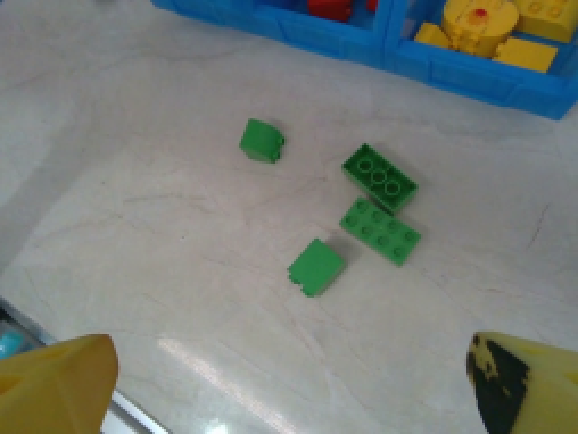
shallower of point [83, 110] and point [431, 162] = Point [431, 162]
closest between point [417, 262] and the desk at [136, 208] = Point [417, 262]
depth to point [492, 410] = 83 mm
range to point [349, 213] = 316 mm
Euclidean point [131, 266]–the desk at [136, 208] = 67 mm
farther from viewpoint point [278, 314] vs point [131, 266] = Point [131, 266]
